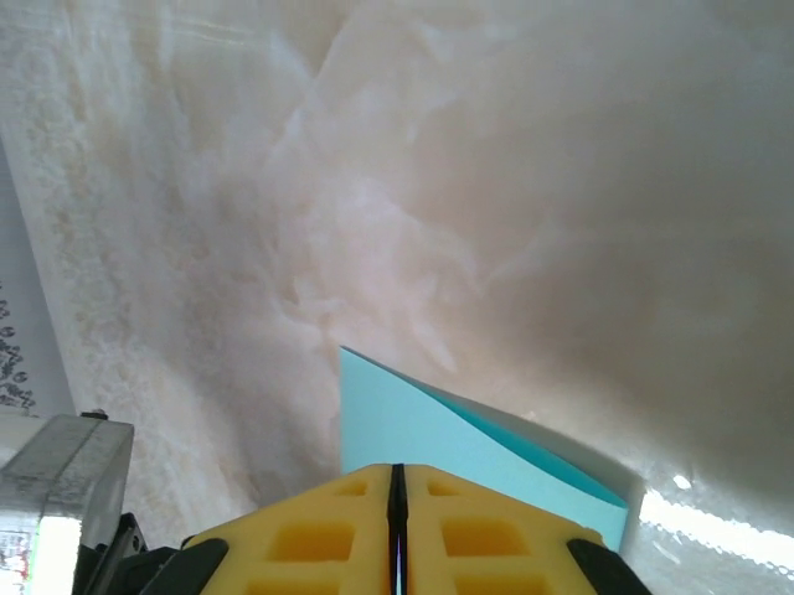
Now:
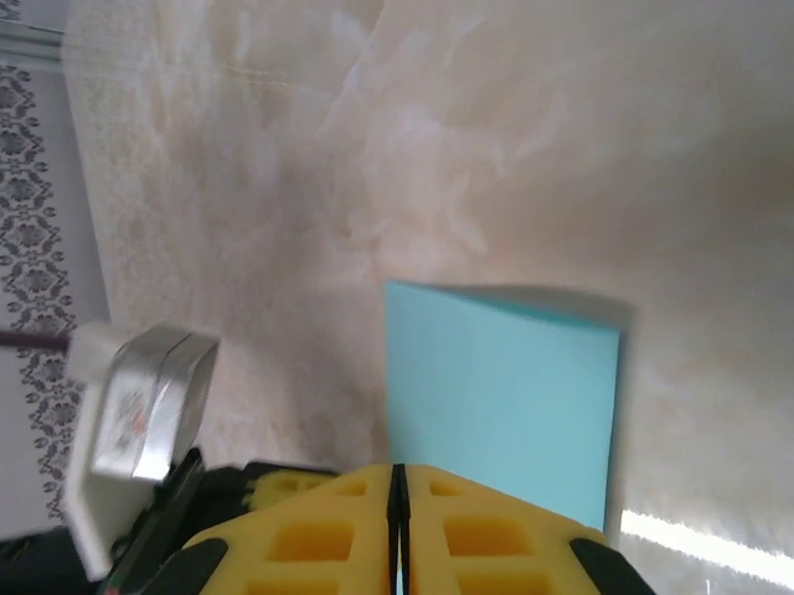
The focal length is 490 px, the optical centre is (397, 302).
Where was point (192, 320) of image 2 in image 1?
[132, 334]
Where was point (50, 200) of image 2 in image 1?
out of view
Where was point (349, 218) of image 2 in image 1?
[295, 283]
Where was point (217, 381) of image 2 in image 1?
[161, 404]
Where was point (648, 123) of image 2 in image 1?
[660, 285]
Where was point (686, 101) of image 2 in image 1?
[713, 274]
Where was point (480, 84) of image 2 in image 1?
[451, 177]
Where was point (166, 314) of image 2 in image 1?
[104, 319]
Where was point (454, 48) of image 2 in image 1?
[419, 123]
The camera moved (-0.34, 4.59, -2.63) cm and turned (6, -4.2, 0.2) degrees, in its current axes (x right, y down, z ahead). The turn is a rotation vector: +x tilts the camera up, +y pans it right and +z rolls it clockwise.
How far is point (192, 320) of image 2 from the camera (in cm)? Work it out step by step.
Same point in image 1: (132, 334)
Lens distortion: small
With the camera's turn undone = (132, 334) rotated by (-6, 4.2, -0.2) degrees = (174, 385)
Disparity in y = 385 - 320 = 65 px
Pixels from centre = 385 - 302 = 83 px
Depth = (focal length × move down - pixels from centre × move ahead) / disparity = (490 × 4.59 - 83 × (-2.63)) / 65 = (2249.1 - (-218.29)) / 65 = 2467.39 / 65 = 38.0 cm
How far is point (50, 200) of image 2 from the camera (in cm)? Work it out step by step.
Same point in image 1: out of view, so can't triangulate
Estimated depth ≈ 64.1 cm
